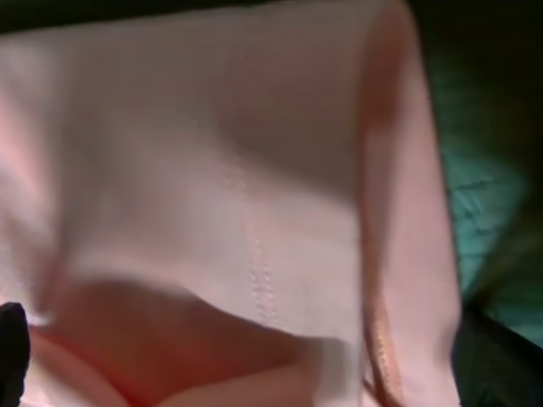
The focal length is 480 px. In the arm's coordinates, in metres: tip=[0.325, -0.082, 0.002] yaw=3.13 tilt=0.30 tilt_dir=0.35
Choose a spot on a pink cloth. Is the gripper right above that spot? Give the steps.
Pink cloth: at (159, 178)
Going straight down, the gripper lands at: (245, 330)
Gap right in the image ≈ -0.017 m
Gap up in the image ≈ 0.032 m
Image right, in the arm's axes = (cos(yaw), sin(yaw)) = (cos(3.13), sin(3.13)) = (-1.000, 0.012)
Image up, in the arm's axes = (-sin(yaw), cos(yaw)) = (-0.012, -1.000)
Move = gap right × image right + gap up × image up = -0.017 × (-1.000, 0.012) + 0.032 × (-0.012, -1.000) = (0.017, -0.032) m
New position = tip + move = (0.325, -0.082) + (0.017, -0.032) = (0.342, -0.114) m
Distance to move = √(0.017² + (-0.032)²) = 0.036 m
Lined up (within 0.02 m)? 0.036 ≥ 0.02, so no
